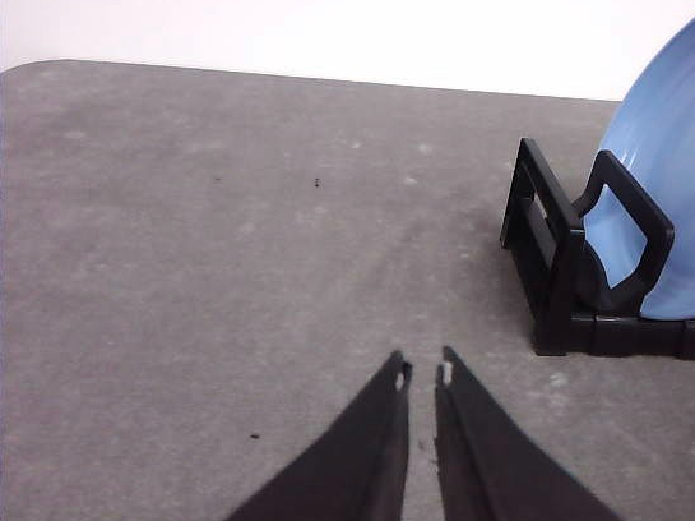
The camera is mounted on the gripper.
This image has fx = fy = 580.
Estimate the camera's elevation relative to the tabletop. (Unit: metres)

0.212m

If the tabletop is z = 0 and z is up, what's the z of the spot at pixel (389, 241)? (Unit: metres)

0.000m

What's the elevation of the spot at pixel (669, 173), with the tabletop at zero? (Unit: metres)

0.067m

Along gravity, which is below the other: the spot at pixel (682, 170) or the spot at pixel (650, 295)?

the spot at pixel (650, 295)

